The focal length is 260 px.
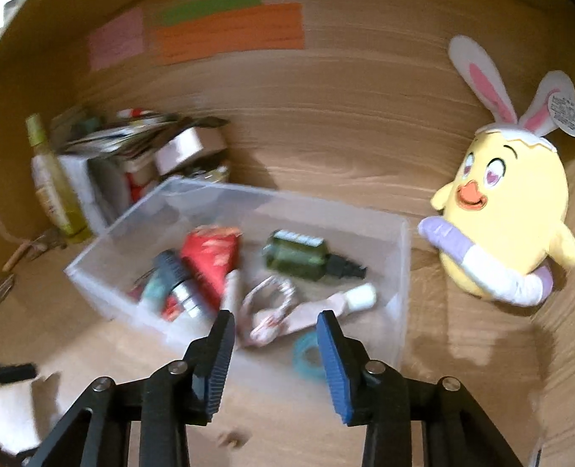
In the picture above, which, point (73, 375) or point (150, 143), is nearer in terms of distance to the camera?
point (73, 375)

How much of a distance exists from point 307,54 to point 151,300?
317 millimetres

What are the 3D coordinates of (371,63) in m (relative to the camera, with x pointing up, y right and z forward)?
(0.197, 0.098, 0.242)

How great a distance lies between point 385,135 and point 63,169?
43.8 centimetres

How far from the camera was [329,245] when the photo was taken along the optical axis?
25.8cm

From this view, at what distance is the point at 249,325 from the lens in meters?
0.200

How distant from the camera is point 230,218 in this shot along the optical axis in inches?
11.06

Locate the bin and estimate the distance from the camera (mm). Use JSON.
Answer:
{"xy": [402, 269], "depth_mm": 167}

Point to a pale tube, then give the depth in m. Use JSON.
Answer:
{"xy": [340, 303], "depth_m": 0.208}

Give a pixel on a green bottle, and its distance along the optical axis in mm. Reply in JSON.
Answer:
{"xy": [299, 253], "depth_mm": 230}

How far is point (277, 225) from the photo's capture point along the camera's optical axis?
26.6 cm

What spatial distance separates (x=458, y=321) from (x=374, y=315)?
9.3cm

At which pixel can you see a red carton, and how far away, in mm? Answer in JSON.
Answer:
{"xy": [211, 257], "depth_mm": 247}

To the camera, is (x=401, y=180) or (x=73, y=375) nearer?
(x=73, y=375)

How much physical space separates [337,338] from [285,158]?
29.7 centimetres

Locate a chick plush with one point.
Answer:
(505,223)

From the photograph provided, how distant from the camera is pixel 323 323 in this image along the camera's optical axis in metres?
0.102

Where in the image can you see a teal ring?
(310, 356)

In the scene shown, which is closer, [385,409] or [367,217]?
[385,409]

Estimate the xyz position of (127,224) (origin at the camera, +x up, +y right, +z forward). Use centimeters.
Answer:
(1.1, -15.7, 22.2)

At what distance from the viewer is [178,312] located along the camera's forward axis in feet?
0.688

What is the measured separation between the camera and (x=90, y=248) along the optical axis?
7.27 inches

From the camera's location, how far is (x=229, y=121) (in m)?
0.335
